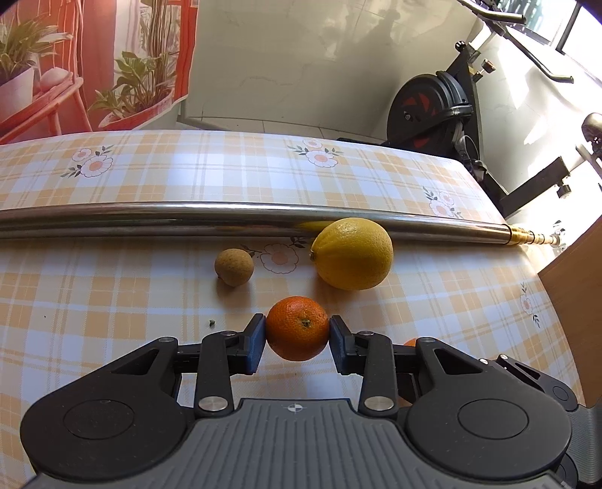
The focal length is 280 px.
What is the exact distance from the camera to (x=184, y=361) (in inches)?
3.49

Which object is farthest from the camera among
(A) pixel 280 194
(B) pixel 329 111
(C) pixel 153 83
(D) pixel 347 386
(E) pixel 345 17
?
(B) pixel 329 111

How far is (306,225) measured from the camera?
9.03 inches

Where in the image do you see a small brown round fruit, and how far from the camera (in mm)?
(234,266), 193 mm

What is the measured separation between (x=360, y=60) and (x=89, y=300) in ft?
4.551

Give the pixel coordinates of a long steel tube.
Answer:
(188, 217)

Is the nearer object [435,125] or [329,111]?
[435,125]

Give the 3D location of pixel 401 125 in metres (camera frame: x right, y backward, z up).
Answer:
(0.476, -1.114, 0.583)

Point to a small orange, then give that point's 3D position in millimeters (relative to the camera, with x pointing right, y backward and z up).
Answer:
(298,327), at (1, -129, -34)

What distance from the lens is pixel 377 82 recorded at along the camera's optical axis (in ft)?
3.863

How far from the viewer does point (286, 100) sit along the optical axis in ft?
3.905

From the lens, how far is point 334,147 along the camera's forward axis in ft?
1.199

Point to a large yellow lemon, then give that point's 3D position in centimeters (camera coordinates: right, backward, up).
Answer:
(352, 253), at (3.9, -19.5, 0.1)

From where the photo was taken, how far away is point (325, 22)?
0.895 m

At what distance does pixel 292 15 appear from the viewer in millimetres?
849

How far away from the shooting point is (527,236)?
34.2 cm

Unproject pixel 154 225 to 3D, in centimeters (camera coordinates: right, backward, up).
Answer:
(-10.9, -19.8, 2.3)

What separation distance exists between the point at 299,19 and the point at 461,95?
0.720 meters

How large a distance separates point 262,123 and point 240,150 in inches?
42.05

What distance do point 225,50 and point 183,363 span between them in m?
1.242

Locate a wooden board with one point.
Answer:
(579, 301)

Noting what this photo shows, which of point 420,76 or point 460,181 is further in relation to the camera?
point 420,76

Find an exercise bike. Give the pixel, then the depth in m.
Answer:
[437,109], 0.911 m
